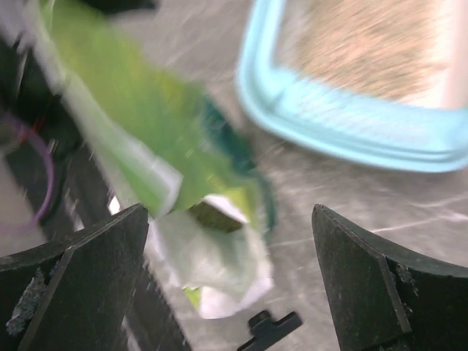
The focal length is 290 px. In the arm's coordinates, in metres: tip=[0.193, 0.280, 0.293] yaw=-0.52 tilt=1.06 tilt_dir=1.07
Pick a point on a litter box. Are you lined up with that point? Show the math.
Litter box: pixel (335, 122)
Where the gripper would land if lowered straight down: (236, 214)
Error right in the picture ~ 0.111 m
Error up in the picture ~ 0.114 m
Picture right, in the arm's axes = (cos(yaw), sin(yaw)) = (cos(-0.52), sin(-0.52)) = (0.868, -0.497)
Picture up, in the arm's axes = (-sin(yaw), cos(yaw)) = (0.497, 0.868)
Move = error right * picture right + error up * picture up = 0.111 * (0.868, -0.497) + 0.114 * (0.497, 0.868) = (0.153, 0.044) m
New position = tip + move = (0.193, 0.280) + (0.153, 0.044) = (0.346, 0.324) m
Length of the move = sqrt(0.153**2 + 0.044**2) = 0.159 m
Lined up (within 0.02 m)? 0.159 >= 0.02, so no
